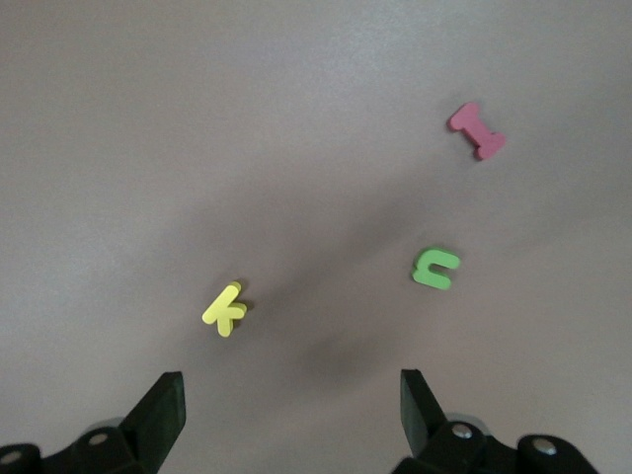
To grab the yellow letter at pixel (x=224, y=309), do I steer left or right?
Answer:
Left
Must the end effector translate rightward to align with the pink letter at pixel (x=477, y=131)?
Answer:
Yep
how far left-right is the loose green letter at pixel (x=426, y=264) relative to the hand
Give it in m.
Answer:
Right by 0.078 metres
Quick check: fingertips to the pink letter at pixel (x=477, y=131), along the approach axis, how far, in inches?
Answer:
2.4 inches
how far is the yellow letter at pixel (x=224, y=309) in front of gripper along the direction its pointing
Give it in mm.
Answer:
85 millimetres
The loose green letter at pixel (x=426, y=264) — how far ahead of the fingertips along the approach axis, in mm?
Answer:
75 millimetres
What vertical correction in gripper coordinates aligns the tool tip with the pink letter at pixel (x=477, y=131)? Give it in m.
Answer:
Up by 0.113 metres
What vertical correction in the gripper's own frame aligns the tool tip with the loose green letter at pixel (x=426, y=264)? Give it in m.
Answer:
Up by 0.036 metres
